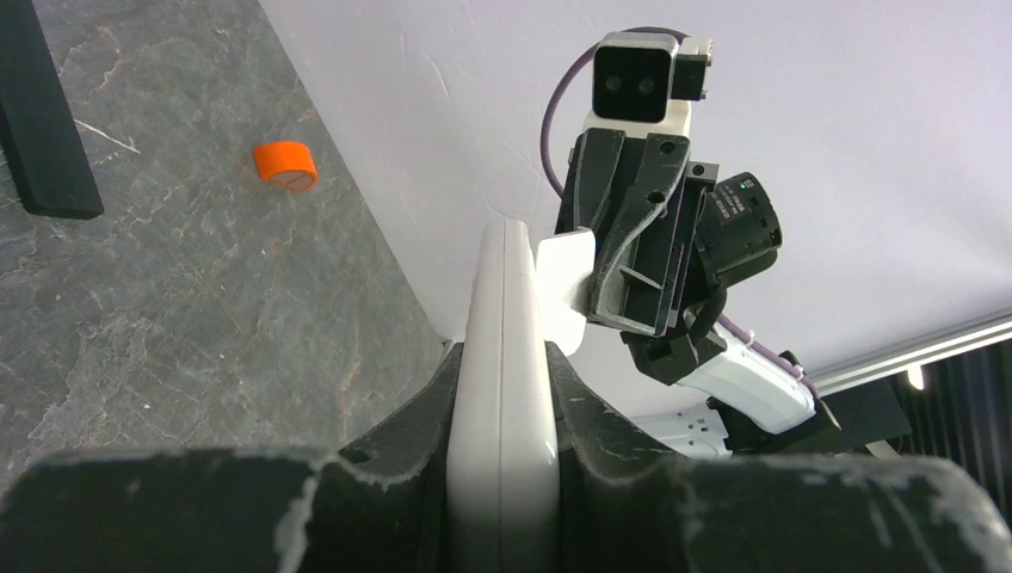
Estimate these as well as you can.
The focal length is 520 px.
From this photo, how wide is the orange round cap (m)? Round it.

0.05 m

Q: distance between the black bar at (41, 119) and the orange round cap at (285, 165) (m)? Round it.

0.22 m

